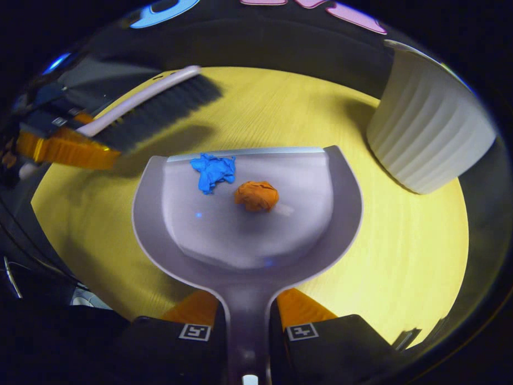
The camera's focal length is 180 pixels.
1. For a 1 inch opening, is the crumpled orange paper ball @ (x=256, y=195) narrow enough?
no
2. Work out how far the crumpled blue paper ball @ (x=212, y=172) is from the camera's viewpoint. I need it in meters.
0.164 meters
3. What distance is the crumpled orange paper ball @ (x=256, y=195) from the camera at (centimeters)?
14.8 centimeters
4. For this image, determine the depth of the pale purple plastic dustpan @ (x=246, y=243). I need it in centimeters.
14.4 centimeters
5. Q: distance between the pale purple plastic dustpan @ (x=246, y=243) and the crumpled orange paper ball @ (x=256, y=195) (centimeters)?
4.6 centimeters
